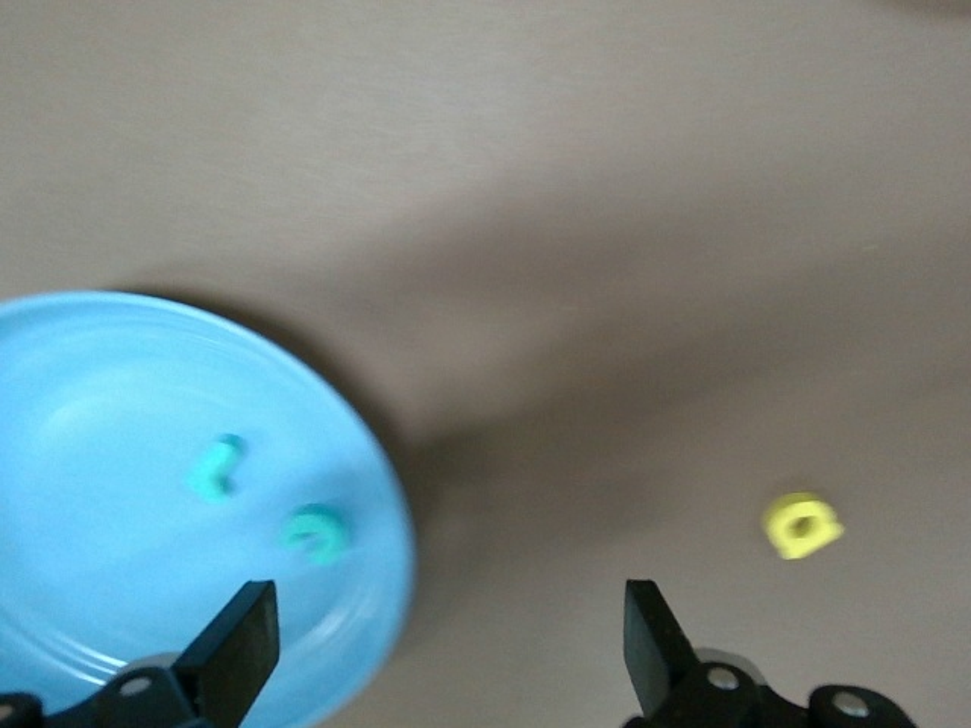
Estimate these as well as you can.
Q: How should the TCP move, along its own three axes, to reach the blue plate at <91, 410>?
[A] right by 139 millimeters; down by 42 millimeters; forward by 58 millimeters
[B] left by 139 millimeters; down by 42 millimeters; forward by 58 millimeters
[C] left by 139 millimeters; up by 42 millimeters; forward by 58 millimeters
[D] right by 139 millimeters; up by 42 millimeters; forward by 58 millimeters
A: [C] left by 139 millimeters; up by 42 millimeters; forward by 58 millimeters
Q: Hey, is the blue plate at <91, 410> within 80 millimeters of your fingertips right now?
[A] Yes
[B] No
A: [B] No
